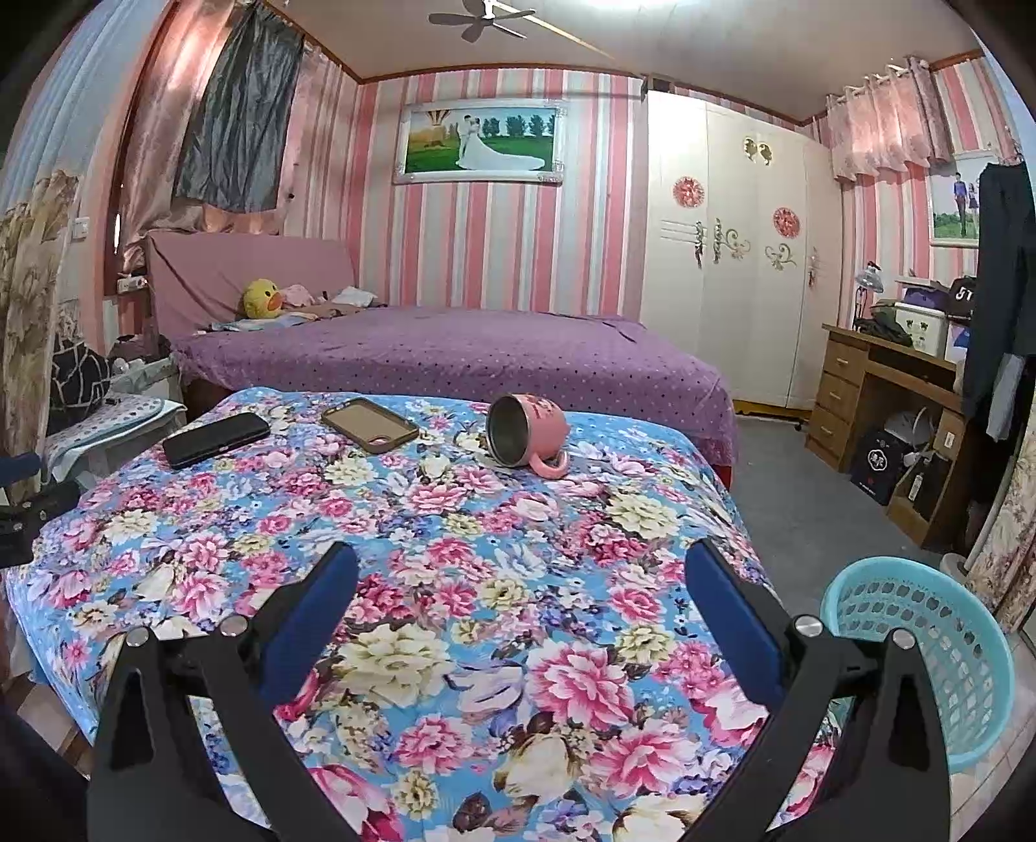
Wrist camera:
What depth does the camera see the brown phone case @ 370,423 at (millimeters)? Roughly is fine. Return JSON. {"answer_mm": 495}
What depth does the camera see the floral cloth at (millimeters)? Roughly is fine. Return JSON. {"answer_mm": 292}
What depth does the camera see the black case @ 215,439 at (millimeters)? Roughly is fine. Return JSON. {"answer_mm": 399}
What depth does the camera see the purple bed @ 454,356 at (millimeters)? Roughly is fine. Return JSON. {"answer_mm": 1135}
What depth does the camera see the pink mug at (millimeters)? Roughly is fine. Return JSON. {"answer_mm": 412}
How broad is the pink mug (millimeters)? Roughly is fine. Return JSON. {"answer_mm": 92}
